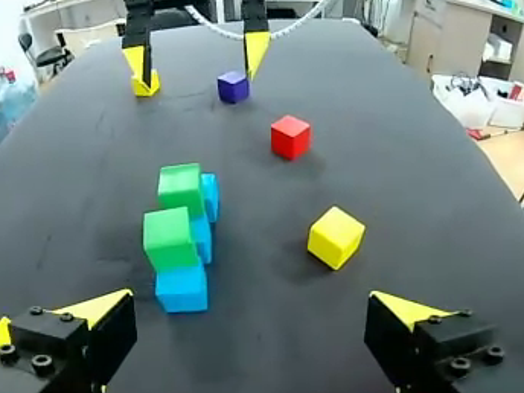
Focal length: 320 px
Query: Would a 8 cm slot accommodate the red cube at (290, 133) widthwise?
A) Yes
B) No
Result: A
Query: Measure the width of the yellow cube at (334, 233) from the image.
A) 2.4 cm
B) 1.7 cm
C) 3.6 cm
D) 5.2 cm
Result: C
Query: Which is nearer to us in this shot, the yellow cube at (334, 233) or the purple cube at (232, 84)?
A) the purple cube
B) the yellow cube
Result: B
Query: Distance between the yellow cube at (334, 233) and the red cube at (290, 133) please
A) 2.1 cm
B) 7.0 cm
C) 12.7 cm
D) 3.9 cm
Result: C
Query: Work out which of the green cube at (168, 236) and the red cube at (290, 133) is closer to the camera.
A) the red cube
B) the green cube
Result: B
